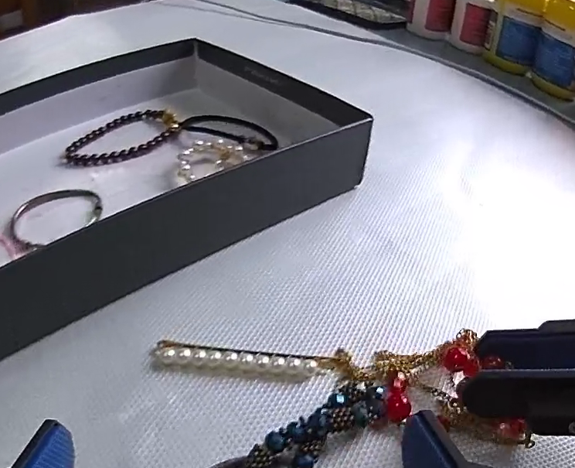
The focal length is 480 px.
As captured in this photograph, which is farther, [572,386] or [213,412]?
[213,412]

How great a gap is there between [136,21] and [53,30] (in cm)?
10.6

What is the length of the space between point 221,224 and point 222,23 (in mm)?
391

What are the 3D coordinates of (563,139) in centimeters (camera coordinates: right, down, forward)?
(24.1, -8.9, 36.0)

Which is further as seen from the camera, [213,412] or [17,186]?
[17,186]

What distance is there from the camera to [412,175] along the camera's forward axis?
276mm

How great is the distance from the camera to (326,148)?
22.0cm

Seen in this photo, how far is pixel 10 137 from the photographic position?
26.6 centimetres

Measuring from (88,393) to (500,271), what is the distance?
0.191m

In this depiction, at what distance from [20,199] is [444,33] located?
0.504m

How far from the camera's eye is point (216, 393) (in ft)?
0.509

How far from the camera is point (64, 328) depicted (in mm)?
169

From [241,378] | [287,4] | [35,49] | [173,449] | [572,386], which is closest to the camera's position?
[572,386]

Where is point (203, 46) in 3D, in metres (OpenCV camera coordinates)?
(-0.057, -0.137, 0.321)

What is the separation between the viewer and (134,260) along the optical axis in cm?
17.7

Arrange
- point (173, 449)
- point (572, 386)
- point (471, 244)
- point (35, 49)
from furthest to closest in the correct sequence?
1. point (35, 49)
2. point (471, 244)
3. point (173, 449)
4. point (572, 386)

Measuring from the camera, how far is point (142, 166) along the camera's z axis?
25.6 centimetres

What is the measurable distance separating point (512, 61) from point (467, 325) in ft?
1.324

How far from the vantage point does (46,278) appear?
5.93 inches

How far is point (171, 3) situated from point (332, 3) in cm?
21.5

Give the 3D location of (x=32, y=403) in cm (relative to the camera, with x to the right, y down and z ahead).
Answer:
(-9.0, 5.8, 14.2)

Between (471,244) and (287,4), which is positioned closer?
(471,244)

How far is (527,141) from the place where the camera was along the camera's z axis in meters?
0.341
